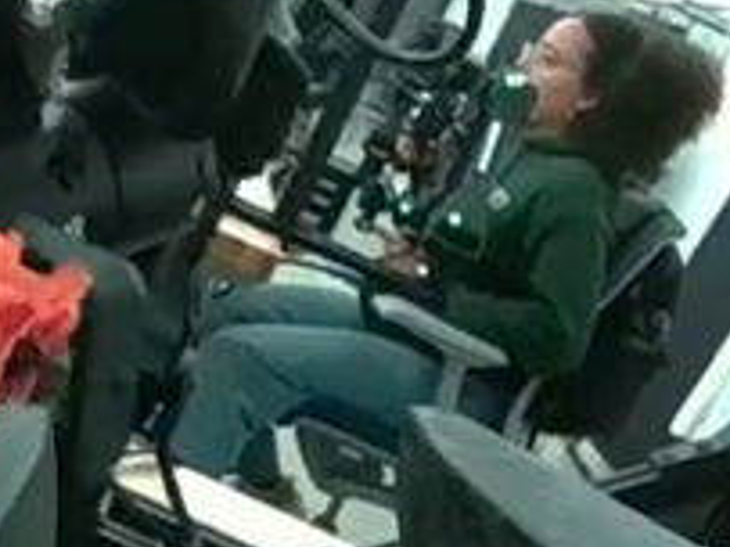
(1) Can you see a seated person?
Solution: yes
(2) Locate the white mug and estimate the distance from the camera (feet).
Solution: not in frame
